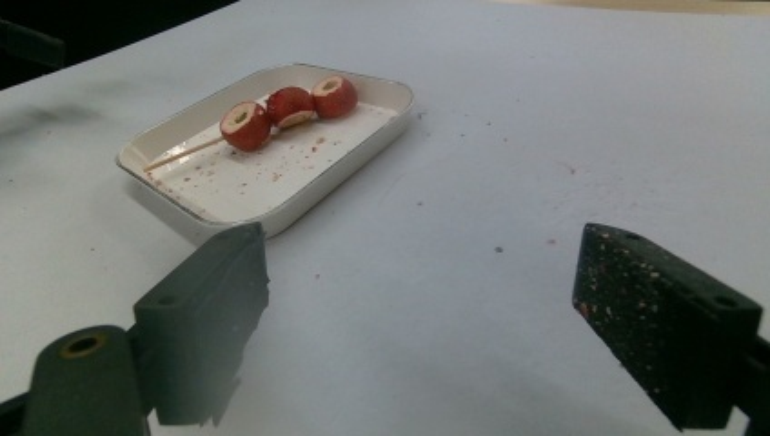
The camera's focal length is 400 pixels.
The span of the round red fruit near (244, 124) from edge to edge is 2.9 cm.
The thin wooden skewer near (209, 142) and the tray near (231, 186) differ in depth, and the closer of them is the tray.
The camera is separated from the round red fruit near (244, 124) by 23.3 cm.
